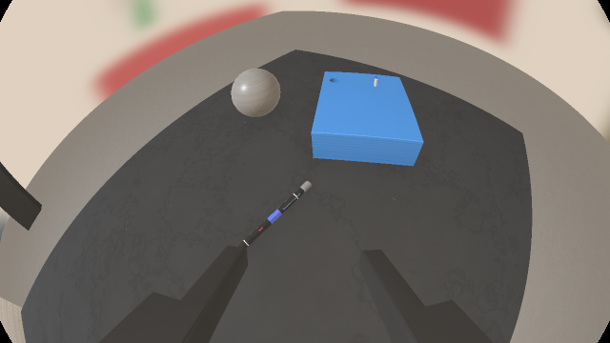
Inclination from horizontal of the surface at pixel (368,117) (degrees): 0
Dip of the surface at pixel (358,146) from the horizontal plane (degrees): 90
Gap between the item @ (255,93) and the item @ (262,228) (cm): 11.4
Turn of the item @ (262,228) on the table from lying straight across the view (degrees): 48
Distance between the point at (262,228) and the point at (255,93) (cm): 15.6
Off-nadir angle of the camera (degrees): 39
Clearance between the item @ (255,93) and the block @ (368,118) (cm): 5.4
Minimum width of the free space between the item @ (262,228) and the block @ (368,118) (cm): 3.4
